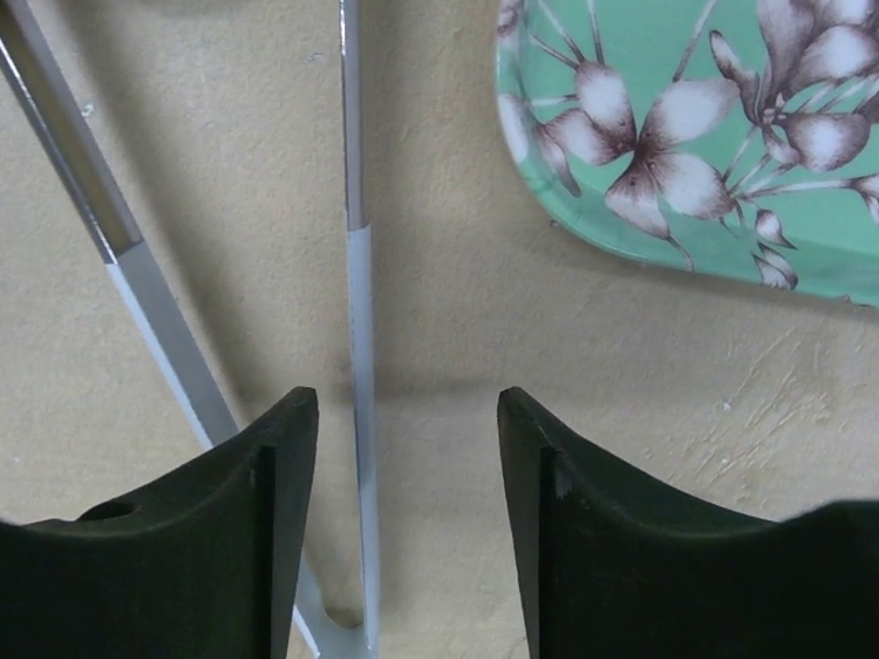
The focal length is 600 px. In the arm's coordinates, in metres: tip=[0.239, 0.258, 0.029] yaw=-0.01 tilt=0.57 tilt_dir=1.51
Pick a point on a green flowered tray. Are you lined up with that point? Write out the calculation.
Green flowered tray: pixel (745, 140)
Going straight down, the gripper lands at: (407, 373)
Gap right in the picture ≈ 0.083 m
Gap up in the picture ≈ 0.062 m
Picture right, in the arm's axes = (cos(yaw), sin(yaw)) = (cos(-0.01), sin(-0.01)) = (1.000, -0.010)
Picture up, in the arm's axes = (-sin(yaw), cos(yaw)) = (0.010, 1.000)
Move = gap right * picture right + gap up * picture up = 0.083 * (1.000, -0.010) + 0.062 * (0.010, 1.000) = (0.084, 0.061) m
Target = tip + move = (0.239, 0.258) + (0.084, 0.061) = (0.323, 0.319) m
Distance to move = sqrt(0.084^2 + 0.061^2) = 0.104 m
Lined up (within 0.02 m)? 0.104 >= 0.02, so no
